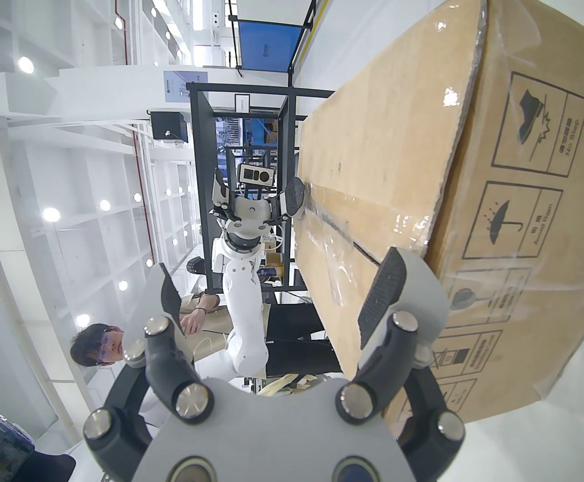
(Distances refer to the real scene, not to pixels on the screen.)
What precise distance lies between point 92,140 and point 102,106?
1.157 m

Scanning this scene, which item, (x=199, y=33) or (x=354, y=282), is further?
(x=199, y=33)

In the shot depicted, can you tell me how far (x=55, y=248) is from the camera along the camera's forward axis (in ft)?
9.797

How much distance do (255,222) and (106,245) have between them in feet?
15.989

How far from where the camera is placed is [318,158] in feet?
0.828

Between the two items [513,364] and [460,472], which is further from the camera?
[460,472]

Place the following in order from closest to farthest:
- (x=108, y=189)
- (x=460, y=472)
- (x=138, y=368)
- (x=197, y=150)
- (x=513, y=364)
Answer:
(x=138, y=368), (x=513, y=364), (x=460, y=472), (x=197, y=150), (x=108, y=189)

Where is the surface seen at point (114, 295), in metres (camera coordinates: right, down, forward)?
(-3.242, 0.996, 4.077)

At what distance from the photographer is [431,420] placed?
0.061 metres

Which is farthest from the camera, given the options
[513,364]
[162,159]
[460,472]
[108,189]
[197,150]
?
[162,159]

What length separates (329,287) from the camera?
0.222 m

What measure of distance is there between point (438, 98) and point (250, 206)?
280 mm

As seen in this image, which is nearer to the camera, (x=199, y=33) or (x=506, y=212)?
(x=506, y=212)

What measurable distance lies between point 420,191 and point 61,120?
4.466 meters

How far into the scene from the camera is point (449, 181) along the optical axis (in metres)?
0.087

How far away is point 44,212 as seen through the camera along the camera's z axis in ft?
9.366

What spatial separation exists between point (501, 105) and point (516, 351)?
0.145 m

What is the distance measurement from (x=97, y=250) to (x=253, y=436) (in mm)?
4969

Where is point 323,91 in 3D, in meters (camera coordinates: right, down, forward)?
(0.132, -0.539, 0.759)

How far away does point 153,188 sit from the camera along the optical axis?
16.318ft

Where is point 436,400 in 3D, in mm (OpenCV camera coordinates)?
(48, 50, 67)

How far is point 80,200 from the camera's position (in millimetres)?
3479

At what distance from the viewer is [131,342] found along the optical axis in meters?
0.076
